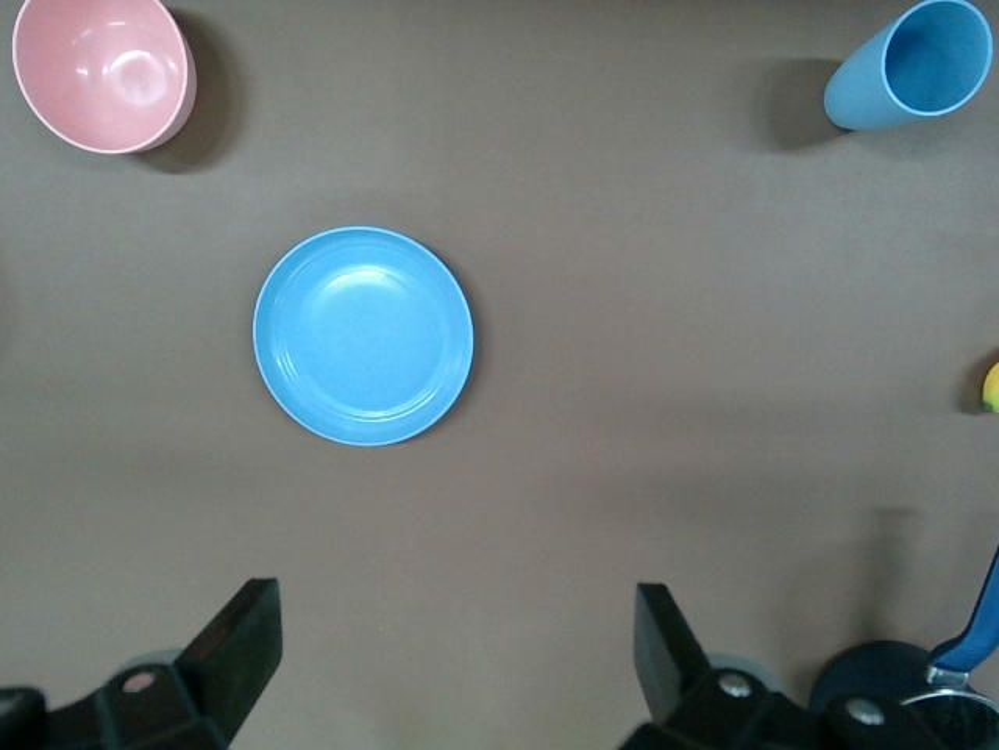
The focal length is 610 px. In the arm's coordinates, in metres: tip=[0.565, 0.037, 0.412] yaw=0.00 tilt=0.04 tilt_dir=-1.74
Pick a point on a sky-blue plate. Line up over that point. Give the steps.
Sky-blue plate: pixel (361, 335)
Where the gripper would land: (490, 372)
Gap right in the image ≈ -0.119 m
Gap up in the image ≈ 0.037 m
Image right, in the arm's axes = (cos(yaw), sin(yaw)) = (cos(0.00), sin(0.00)) = (1.000, 0.000)
Image up, in the arm's axes = (-sin(yaw), cos(yaw)) = (0.000, 1.000)
Move = gap right × image right + gap up × image up = -0.119 × (1.000, 0.000) + 0.037 × (0.000, 1.000) = (-0.119, 0.037) m
New position = tip + move = (0.565, 0.037) + (-0.119, 0.037) = (0.446, 0.074) m
Length of the move = √((-0.119)² + 0.037²) = 0.125 m
Lined up before the move (within 0.02 m)? 0.125 ≥ 0.02, so no
